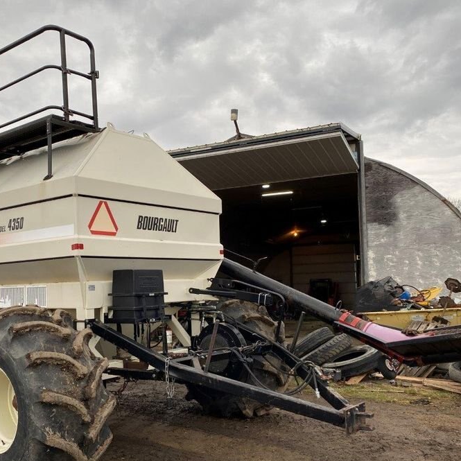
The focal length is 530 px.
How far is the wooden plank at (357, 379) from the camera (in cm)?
858.6
